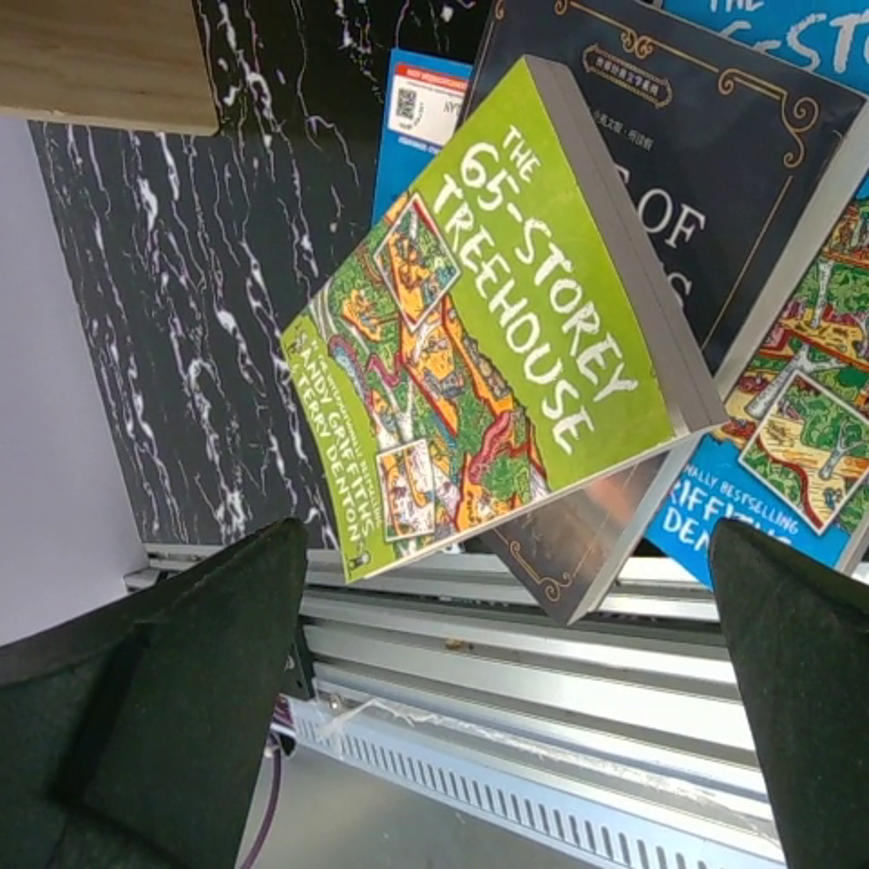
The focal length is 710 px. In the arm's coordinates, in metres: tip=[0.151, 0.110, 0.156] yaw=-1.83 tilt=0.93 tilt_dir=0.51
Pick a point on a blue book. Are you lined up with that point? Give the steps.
Blue book: pixel (835, 406)
Spot straight below the gripper: (762, 428)
Error right in the image ≈ 0.024 m
Error up in the image ≈ 0.011 m
Image right, in the arm's axes = (cos(yaw), sin(yaw)) = (cos(-1.83), sin(-1.83)) = (-0.256, -0.967)
Image up, in the arm's axes = (-sin(yaw), cos(yaw)) = (0.967, -0.256)
Move = error right * image right + error up * image up = 0.024 * (-0.256, -0.967) + 0.011 * (0.967, -0.256) = (0.004, -0.026) m
New position = tip + move = (0.151, 0.110) + (0.004, -0.026) = (0.155, 0.084) m
Distance to move = sqrt(0.004^2 + (-0.026)^2) = 0.026 m
Lined up (within 0.02 m)? 0.026 >= 0.02, so no
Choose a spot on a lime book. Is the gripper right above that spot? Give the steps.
Lime book: pixel (496, 353)
Spot straight below the gripper: (762, 428)
Error right in the image ≈ -0.078 m
Error up in the image ≈ 0.024 m
Image right, in the arm's axes = (cos(yaw), sin(yaw)) = (cos(-1.83), sin(-1.83)) = (-0.256, -0.967)
Image up, in the arm's axes = (-sin(yaw), cos(yaw)) = (0.967, -0.256)
Move = error right * image right + error up * image up = -0.078 * (-0.256, -0.967) + 0.024 * (0.967, -0.256) = (0.043, 0.069) m
New position = tip + move = (0.151, 0.110) + (0.043, 0.069) = (0.194, 0.179) m
Distance to move = sqrt(0.043^2 + 0.069^2) = 0.081 m
Lined up (within 0.02 m)? 0.081 >= 0.02, so no
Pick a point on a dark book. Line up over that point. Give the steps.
Dark book: pixel (743, 152)
Spot straight below the gripper: (762, 428)
Error right in the image ≈ 0.001 m
Error up in the image ≈ 0.084 m
Image right, in the arm's axes = (cos(yaw), sin(yaw)) = (cos(-1.83), sin(-1.83)) = (-0.256, -0.967)
Image up, in the arm's axes = (-sin(yaw), cos(yaw)) = (0.967, -0.256)
Move = error right * image right + error up * image up = 0.001 * (-0.256, -0.967) + 0.084 * (0.967, -0.256) = (0.081, -0.022) m
New position = tip + move = (0.151, 0.110) + (0.081, -0.022) = (0.232, 0.088) m
Distance to move = sqrt(0.081^2 + (-0.022)^2) = 0.084 m
Lined up before moving (within 0.02 m)? 0.084 >= 0.02, so no
